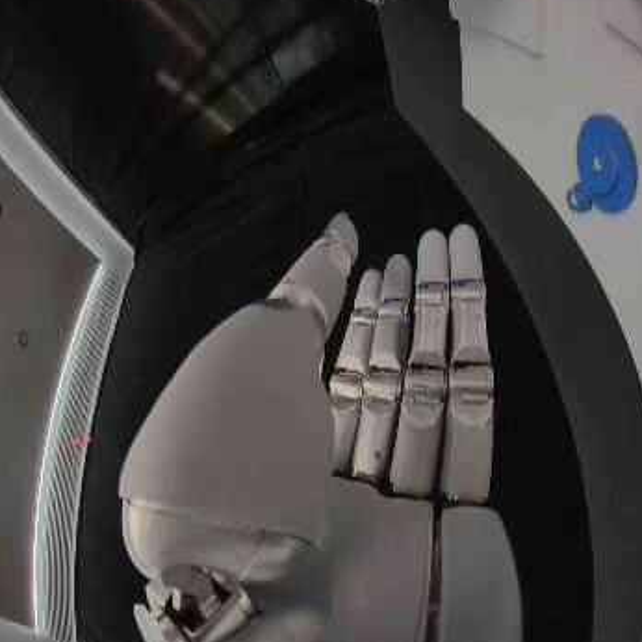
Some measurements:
estimated depth of the point at (x=279, y=84)	82.1 centimeters
distance from camera to the point at (x=106, y=218)	116.2 centimeters
the point at (x=435, y=75) depth	34.1 centimeters
line length the point at (x=435, y=75) to the point at (x=192, y=294)	104.4 centimeters
